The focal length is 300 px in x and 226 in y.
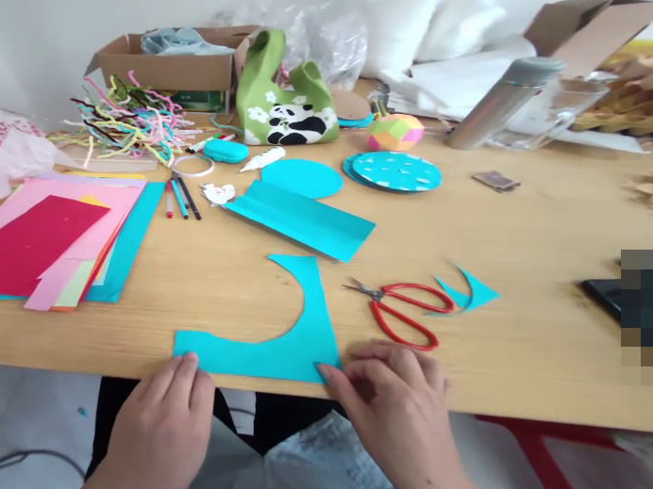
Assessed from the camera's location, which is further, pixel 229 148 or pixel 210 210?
pixel 229 148

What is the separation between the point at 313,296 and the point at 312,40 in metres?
0.848

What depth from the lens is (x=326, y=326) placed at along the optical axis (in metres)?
0.384

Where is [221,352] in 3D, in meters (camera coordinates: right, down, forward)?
(-0.110, 0.157, 0.324)

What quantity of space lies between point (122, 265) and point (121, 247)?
0.138 feet

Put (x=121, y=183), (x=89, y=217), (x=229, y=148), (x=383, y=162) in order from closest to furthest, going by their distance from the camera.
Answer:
(x=89, y=217) < (x=121, y=183) < (x=229, y=148) < (x=383, y=162)

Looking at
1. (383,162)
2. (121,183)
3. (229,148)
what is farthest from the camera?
(383,162)

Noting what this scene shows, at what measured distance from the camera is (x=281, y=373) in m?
0.331

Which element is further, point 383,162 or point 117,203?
point 383,162

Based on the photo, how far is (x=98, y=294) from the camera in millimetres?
310

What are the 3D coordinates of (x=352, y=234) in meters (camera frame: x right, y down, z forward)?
(0.032, -0.021, 0.468)

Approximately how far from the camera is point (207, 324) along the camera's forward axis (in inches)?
13.24

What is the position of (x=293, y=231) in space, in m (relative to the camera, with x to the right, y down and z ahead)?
(-0.046, -0.025, 0.457)

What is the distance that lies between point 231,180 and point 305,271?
0.853ft

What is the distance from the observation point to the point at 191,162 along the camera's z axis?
53.1cm

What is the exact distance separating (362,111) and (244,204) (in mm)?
488

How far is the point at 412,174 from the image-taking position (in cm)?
62.1

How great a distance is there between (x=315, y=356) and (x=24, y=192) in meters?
0.572

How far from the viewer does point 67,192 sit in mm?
392

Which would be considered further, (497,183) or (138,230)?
(497,183)

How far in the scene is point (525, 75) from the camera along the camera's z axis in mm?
622

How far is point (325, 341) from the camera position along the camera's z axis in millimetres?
370

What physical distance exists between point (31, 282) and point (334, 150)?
64.0 cm
